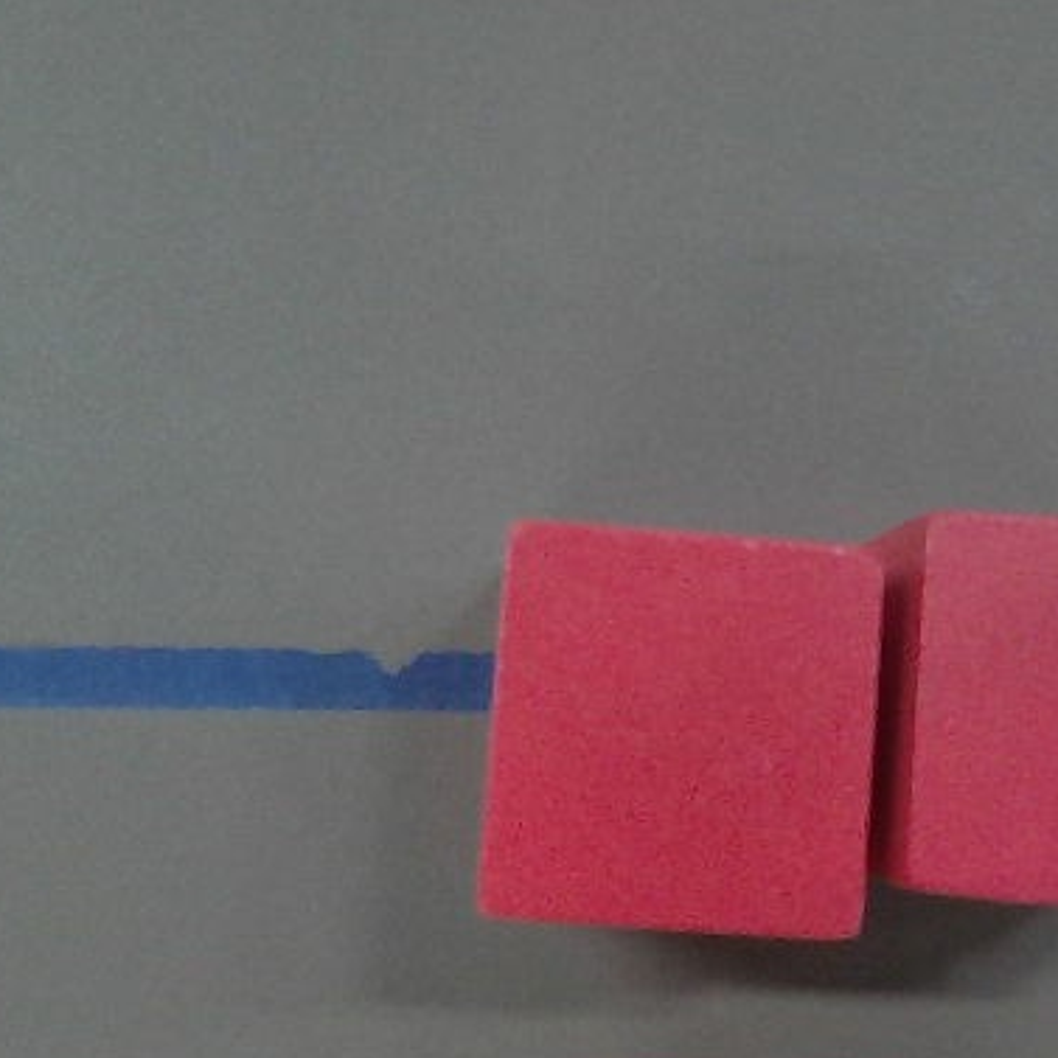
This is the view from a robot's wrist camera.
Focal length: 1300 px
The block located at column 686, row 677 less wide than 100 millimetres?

yep

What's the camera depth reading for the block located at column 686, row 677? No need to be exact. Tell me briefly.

172 millimetres or so.

